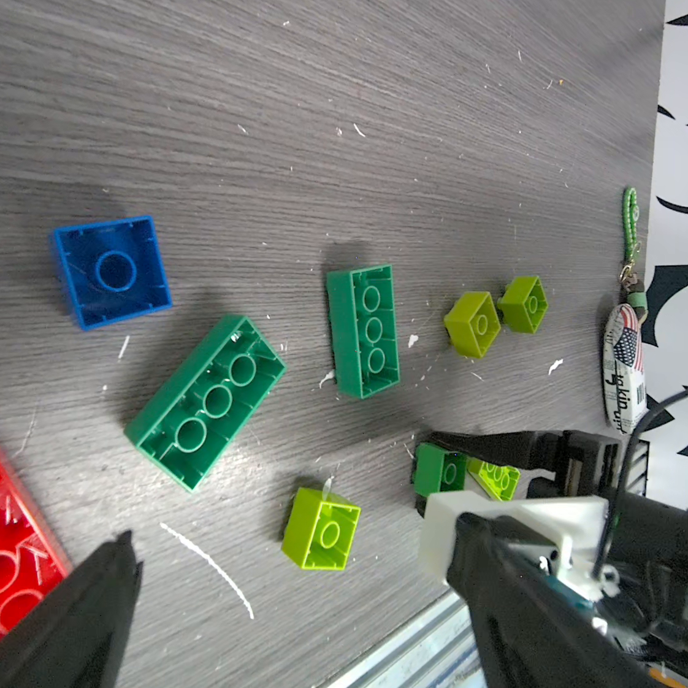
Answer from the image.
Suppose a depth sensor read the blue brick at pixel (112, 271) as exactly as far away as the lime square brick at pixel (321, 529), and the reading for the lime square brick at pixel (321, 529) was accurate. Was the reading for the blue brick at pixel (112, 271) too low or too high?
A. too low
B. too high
B
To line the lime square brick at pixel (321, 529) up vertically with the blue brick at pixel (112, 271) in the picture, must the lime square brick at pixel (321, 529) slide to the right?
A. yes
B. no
B
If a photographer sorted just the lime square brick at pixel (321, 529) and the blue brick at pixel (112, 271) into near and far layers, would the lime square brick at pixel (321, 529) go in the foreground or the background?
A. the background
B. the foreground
A
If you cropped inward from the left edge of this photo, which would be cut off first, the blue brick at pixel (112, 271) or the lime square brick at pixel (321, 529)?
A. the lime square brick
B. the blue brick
B
